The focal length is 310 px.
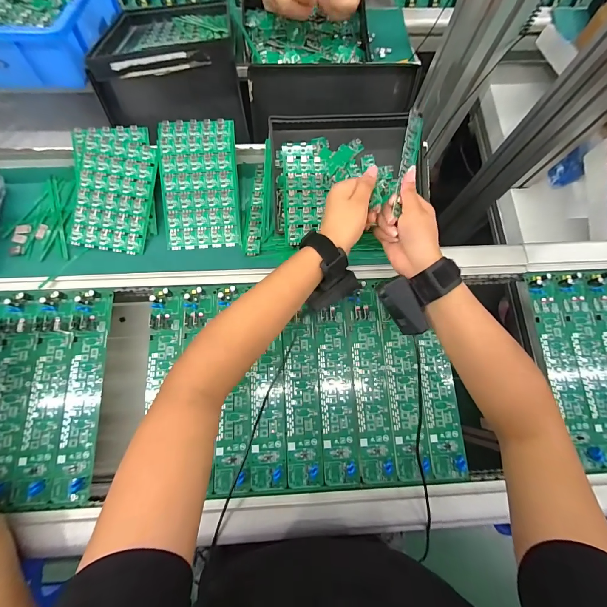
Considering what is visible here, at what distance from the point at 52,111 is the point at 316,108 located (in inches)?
23.25

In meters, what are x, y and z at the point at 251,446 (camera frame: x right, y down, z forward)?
(-0.070, 0.191, 0.414)

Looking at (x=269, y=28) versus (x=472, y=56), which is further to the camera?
(x=269, y=28)

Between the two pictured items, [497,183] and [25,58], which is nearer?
[25,58]

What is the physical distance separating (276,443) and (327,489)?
0.289 ft

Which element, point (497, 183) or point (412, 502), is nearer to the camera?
point (412, 502)

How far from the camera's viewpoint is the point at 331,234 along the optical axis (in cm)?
34.6

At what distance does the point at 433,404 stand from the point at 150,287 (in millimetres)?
450

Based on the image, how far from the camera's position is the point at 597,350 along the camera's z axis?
46.3 centimetres

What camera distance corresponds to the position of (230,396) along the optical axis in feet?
1.414

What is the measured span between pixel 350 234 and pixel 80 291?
0.409m

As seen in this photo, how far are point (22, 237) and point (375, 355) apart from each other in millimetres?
561

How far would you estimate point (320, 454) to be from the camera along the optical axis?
16.36 inches

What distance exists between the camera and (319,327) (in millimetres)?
460

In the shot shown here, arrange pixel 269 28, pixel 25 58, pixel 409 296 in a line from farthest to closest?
pixel 269 28 → pixel 25 58 → pixel 409 296

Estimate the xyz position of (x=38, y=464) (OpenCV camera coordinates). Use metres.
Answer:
(-0.344, 0.209, 0.402)

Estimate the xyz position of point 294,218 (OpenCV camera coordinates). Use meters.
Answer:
(-0.013, -0.124, 0.453)

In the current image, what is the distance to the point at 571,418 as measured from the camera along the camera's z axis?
437 mm

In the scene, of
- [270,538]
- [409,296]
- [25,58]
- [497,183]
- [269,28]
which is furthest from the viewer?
[497,183]

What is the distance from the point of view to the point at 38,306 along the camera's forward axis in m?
0.457

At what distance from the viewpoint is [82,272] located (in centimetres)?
46.5

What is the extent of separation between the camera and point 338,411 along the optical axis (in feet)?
1.415

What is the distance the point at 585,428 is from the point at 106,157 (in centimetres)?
79.2
